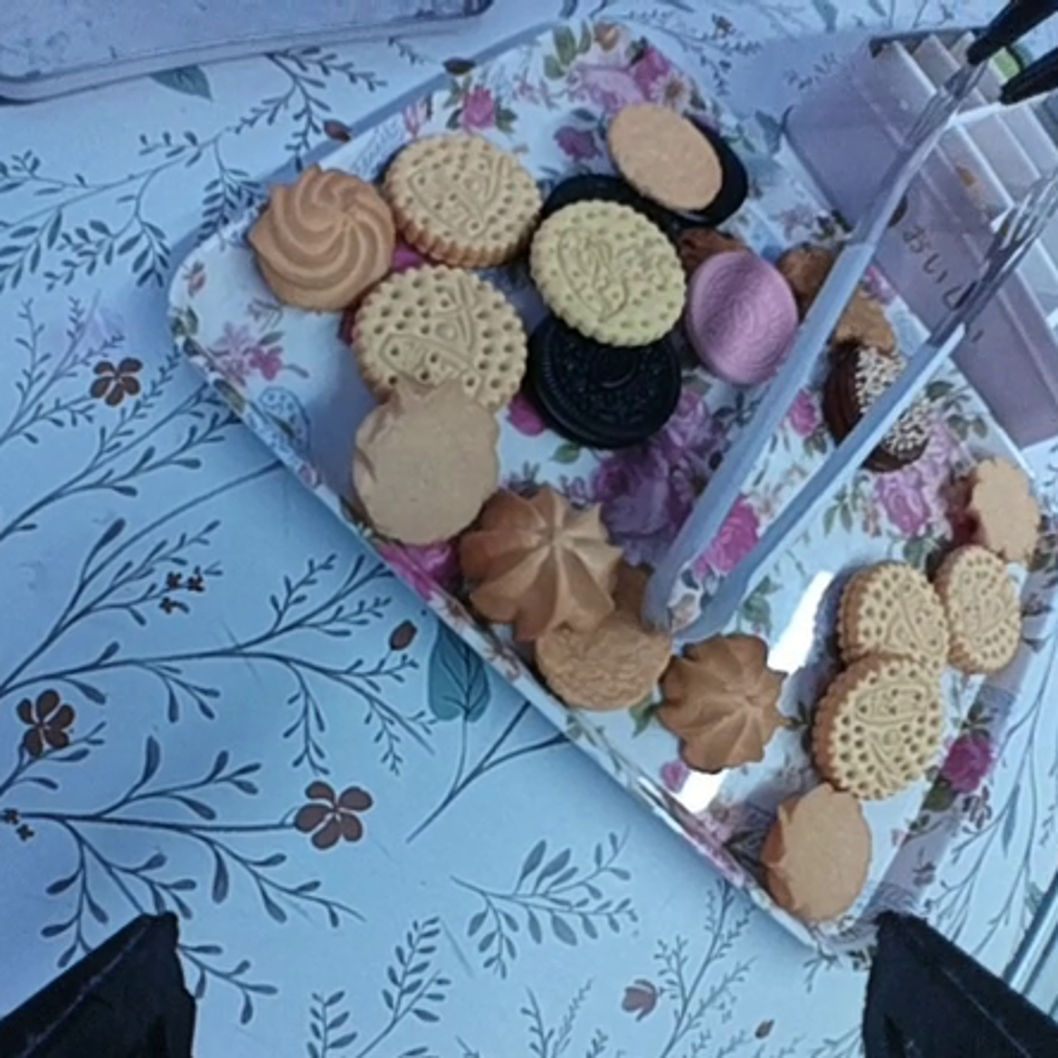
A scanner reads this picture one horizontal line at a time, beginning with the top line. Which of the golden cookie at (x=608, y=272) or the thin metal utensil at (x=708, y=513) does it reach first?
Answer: The golden cookie
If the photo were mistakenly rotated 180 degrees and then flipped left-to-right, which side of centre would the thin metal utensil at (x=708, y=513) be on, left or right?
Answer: Right
